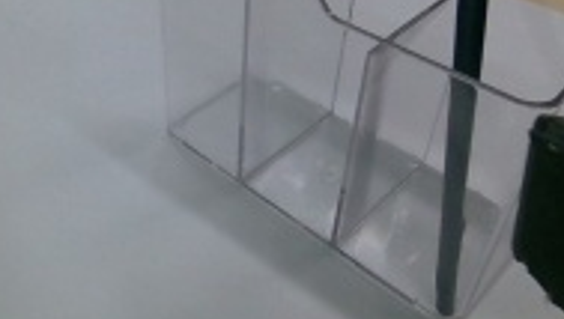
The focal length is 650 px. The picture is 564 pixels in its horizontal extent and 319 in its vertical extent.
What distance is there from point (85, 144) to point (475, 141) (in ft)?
0.495

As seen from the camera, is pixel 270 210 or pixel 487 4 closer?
pixel 487 4

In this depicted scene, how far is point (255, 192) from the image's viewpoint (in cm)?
23.9

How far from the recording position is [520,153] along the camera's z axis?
0.159 meters

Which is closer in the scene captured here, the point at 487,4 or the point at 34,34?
the point at 487,4

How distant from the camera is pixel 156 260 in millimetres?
214

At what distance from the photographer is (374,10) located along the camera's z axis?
236mm

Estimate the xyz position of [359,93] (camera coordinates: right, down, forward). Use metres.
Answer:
(0.020, -0.018, 0.178)

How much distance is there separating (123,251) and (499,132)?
0.123m

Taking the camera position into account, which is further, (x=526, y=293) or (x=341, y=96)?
(x=526, y=293)

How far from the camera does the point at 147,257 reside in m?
0.215

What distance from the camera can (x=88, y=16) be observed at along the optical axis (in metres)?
0.318

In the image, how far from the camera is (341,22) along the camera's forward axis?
0.555 feet

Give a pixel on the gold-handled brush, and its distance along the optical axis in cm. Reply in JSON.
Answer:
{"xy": [467, 40], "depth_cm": 19.2}

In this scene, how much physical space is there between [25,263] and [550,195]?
170 mm

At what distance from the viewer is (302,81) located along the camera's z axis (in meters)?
0.191

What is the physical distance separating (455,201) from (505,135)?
0.026 metres

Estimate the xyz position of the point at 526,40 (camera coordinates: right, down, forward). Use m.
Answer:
(0.070, -0.036, 0.204)
